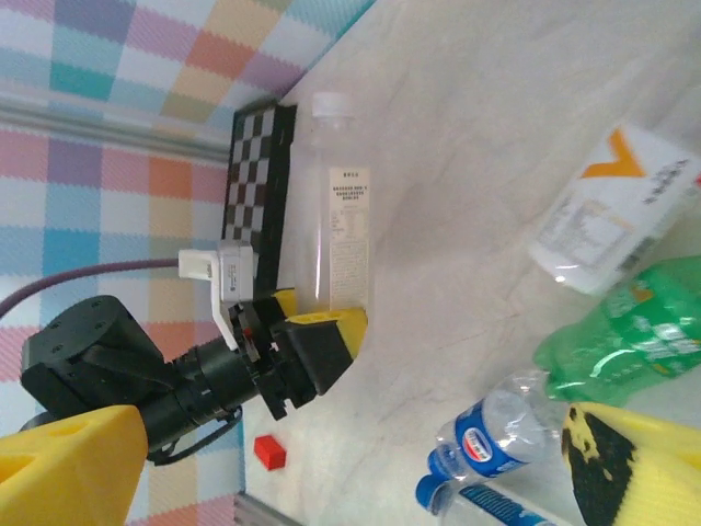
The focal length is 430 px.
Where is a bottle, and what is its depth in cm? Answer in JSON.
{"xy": [639, 339], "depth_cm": 24.7}
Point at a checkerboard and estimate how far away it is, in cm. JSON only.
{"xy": [264, 130], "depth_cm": 72.1}
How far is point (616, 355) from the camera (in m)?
0.26
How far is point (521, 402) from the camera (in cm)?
31.2
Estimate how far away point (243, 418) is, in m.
0.85
